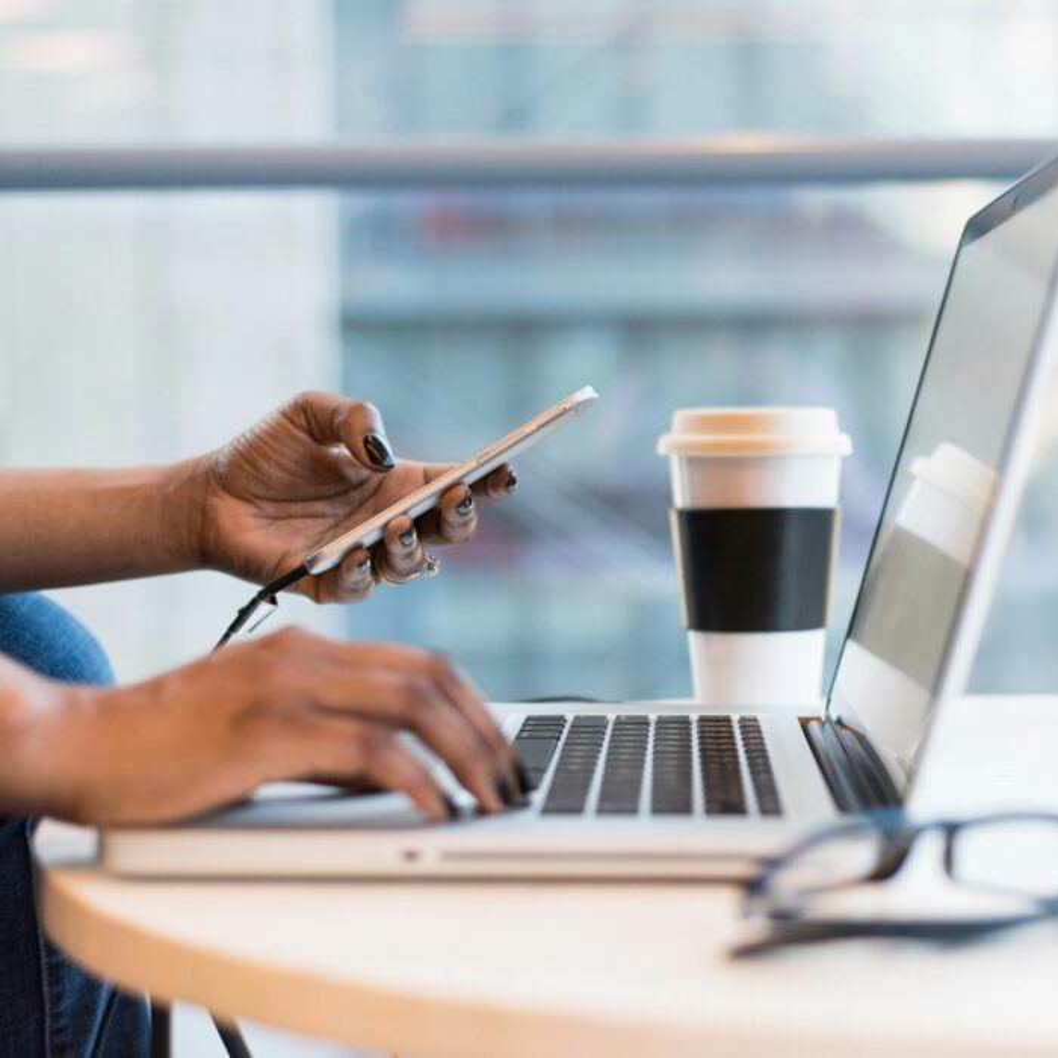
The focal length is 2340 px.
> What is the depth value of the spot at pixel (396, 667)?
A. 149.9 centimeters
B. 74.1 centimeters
B
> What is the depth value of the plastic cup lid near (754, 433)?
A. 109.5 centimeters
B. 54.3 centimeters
A
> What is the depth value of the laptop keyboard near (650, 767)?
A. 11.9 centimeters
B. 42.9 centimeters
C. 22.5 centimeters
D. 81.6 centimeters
D
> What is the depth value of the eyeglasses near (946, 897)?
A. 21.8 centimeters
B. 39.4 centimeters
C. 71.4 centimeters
C
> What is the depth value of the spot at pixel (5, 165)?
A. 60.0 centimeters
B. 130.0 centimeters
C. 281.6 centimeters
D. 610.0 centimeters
B
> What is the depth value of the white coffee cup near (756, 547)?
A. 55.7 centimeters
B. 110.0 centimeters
B
